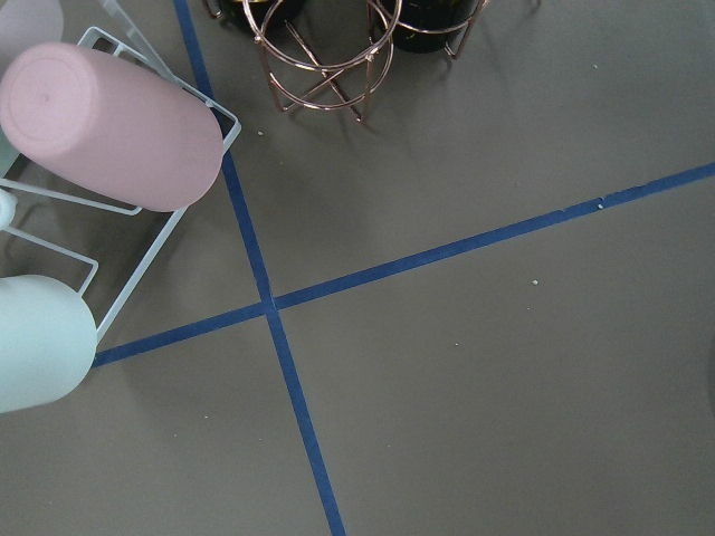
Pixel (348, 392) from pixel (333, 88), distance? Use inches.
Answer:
Estimated: 9 in.
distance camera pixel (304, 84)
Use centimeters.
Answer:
It's roughly 39 cm from the lens.
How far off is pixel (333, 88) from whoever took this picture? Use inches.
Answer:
Close to 15 in.
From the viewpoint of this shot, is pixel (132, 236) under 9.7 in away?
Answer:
nope
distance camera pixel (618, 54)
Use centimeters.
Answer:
That's 40 cm.
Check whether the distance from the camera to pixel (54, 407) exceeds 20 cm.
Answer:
yep
